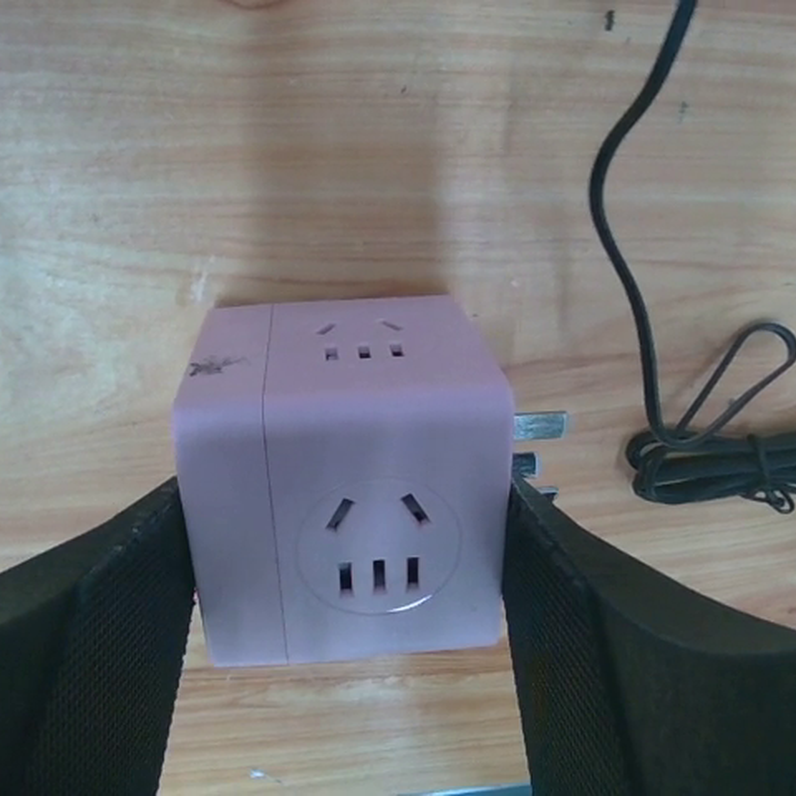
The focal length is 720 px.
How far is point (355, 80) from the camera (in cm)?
15.2
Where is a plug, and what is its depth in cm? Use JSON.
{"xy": [344, 422], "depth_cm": 11.8}
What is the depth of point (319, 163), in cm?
15.8
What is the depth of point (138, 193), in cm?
15.7
